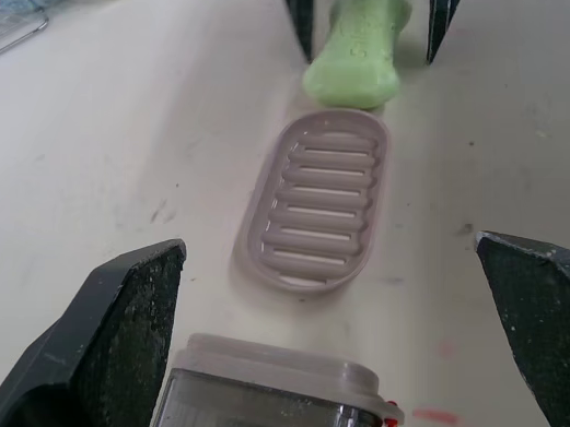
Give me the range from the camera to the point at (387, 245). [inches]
around 7.1 in
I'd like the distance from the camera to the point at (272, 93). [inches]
around 9.9 in
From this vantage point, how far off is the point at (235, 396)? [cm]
around 12.2 cm
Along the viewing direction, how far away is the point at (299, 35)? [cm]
around 24.0 cm
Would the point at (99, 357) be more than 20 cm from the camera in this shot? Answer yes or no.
no
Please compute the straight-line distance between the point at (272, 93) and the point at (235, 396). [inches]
around 7.0 in
